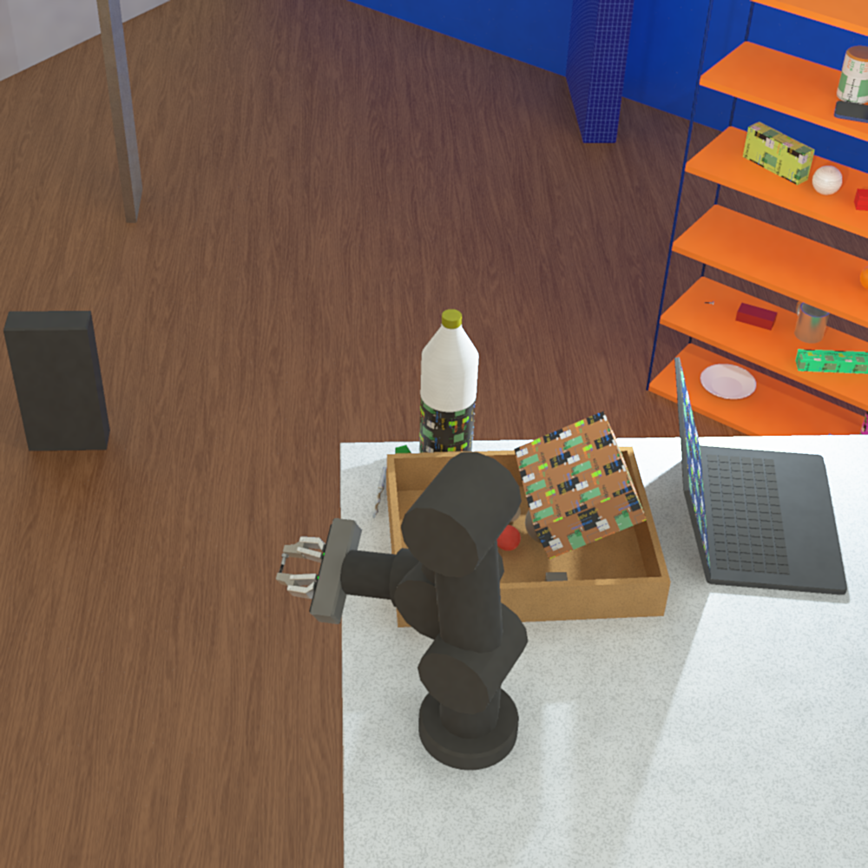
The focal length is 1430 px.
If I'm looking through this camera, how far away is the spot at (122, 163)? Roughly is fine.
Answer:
about 4.3 meters
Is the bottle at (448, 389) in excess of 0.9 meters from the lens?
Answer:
yes
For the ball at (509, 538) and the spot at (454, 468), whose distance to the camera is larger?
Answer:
the ball at (509, 538)
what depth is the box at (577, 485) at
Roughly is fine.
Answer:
about 2.1 meters
